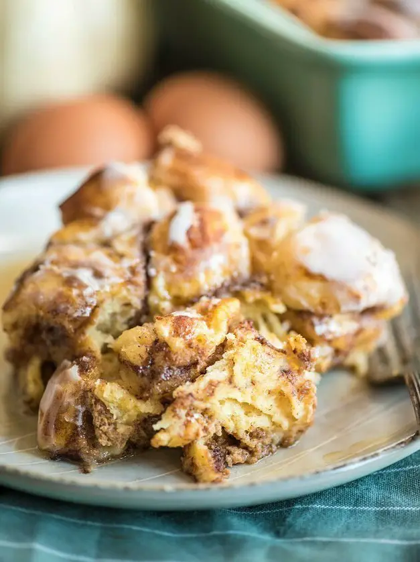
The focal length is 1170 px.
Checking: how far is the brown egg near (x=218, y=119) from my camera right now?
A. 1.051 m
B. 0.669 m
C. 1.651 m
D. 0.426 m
D
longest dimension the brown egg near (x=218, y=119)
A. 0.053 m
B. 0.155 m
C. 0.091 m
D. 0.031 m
A
